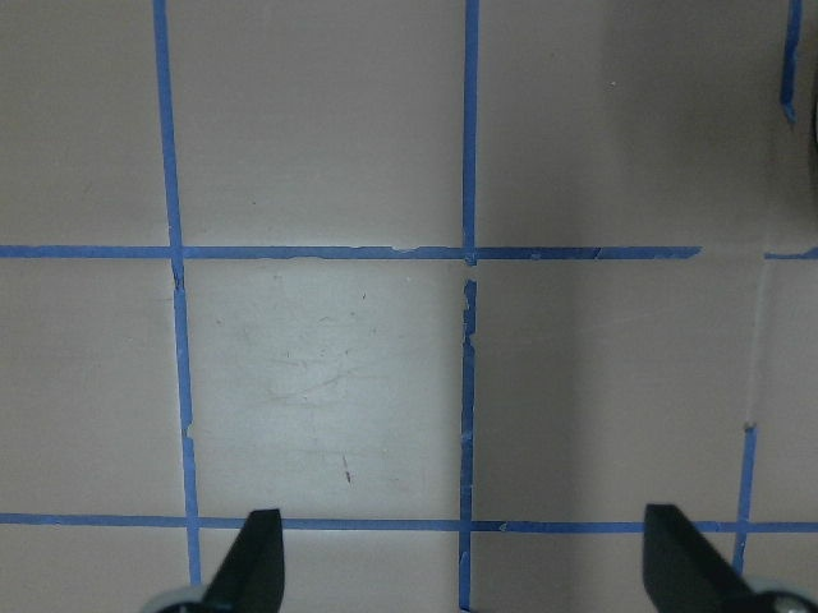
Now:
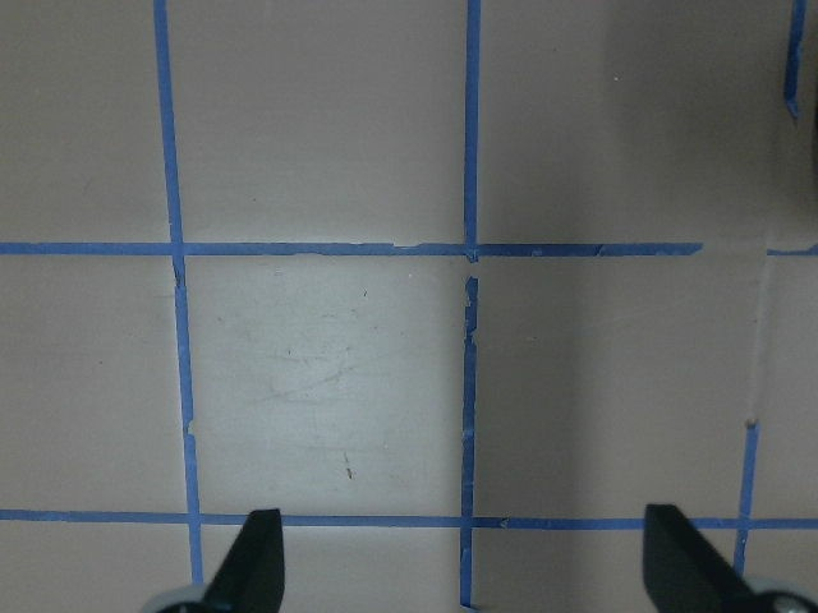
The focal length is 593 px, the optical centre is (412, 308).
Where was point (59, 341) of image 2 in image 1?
[58, 344]
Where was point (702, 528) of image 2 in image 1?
[701, 530]
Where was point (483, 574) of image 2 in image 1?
[482, 577]
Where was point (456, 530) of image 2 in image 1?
[455, 534]
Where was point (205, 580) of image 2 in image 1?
[204, 582]
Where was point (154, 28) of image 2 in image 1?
[154, 32]
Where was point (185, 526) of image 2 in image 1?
[184, 530]
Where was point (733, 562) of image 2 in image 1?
[732, 562]
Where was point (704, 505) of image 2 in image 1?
[703, 508]
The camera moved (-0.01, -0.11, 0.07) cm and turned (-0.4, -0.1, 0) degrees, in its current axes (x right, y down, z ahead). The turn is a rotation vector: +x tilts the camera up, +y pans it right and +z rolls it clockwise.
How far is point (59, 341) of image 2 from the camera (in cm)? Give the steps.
In image 1: (58, 344)
Lens distortion: small
Corrected for the turn = (58, 344) rotated by (0.4, 0.1, 0) degrees = (60, 340)
Shift in x = 60 − 59 = 1 px, too small to triangulate
Depth by eye ≈ 50.1 cm
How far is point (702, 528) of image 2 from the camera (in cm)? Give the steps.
In image 1: (701, 530)
Lens distortion: small
Corrected for the turn = (701, 530) rotated by (0.4, 0.1, 0) degrees = (702, 525)
Shift in y = 525 − 528 = -3 px, too small to triangulate
Depth by eye ≈ 51.9 cm
